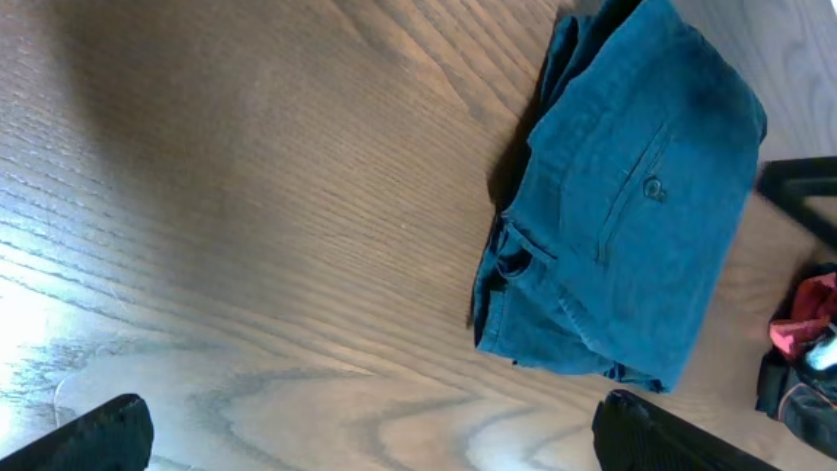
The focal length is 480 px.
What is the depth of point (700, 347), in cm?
56.7
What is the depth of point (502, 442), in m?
0.41
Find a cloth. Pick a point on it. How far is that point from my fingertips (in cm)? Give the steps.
Where the fingertips would meet: pixel (369, 418), depth ≈ 9.5 cm
Cloth: pixel (611, 234), depth ≈ 36.5 cm
Ahead = object depth − fingertip depth = 36.5 − 9.5 = 27.0 cm
Right of the fingertips ≈ 18.4 cm
Down from the fingertips ≈ -4.6 cm
Straight-line distance = √(ahead² + right² + down²) = √(27.0² + 18.4² + (-4.6)²) = 33.0 cm
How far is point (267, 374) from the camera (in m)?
0.27
